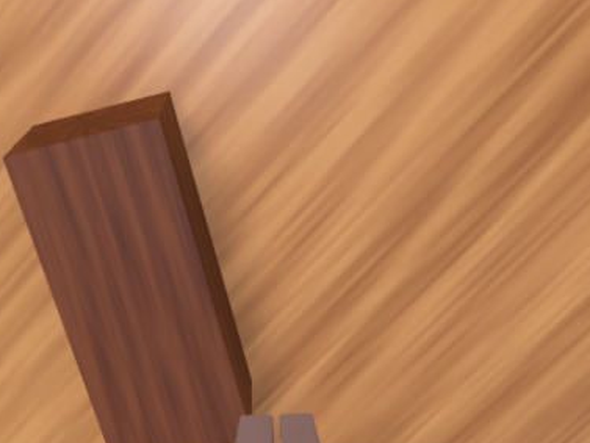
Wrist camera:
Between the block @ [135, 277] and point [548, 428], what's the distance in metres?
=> 0.107 m
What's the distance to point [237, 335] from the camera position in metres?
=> 0.198 m
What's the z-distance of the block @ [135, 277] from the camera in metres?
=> 0.169 m
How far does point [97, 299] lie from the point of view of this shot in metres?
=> 0.170 m
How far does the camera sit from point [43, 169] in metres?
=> 0.161 m
